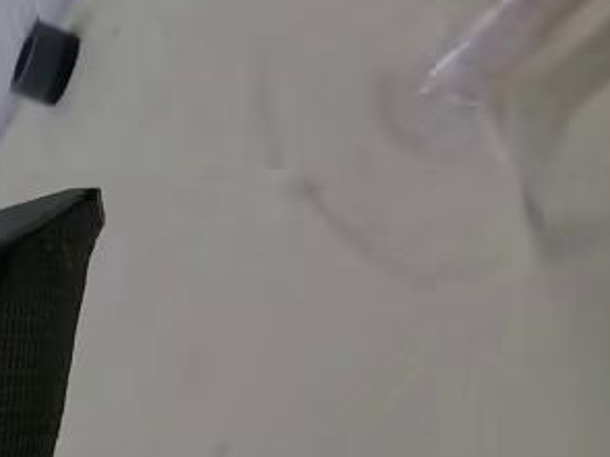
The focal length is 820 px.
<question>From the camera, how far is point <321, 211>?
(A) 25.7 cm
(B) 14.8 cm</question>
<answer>A</answer>
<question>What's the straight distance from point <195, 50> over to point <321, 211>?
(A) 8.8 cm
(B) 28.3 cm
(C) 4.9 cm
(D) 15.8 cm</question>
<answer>D</answer>
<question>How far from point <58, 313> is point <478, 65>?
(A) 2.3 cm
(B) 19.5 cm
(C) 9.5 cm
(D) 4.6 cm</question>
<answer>C</answer>
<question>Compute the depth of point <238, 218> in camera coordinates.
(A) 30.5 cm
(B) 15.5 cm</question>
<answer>A</answer>
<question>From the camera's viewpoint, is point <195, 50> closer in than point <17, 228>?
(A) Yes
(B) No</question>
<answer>B</answer>
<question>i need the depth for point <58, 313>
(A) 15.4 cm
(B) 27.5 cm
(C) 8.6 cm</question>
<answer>C</answer>
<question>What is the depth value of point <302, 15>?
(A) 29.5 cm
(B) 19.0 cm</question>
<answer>A</answer>
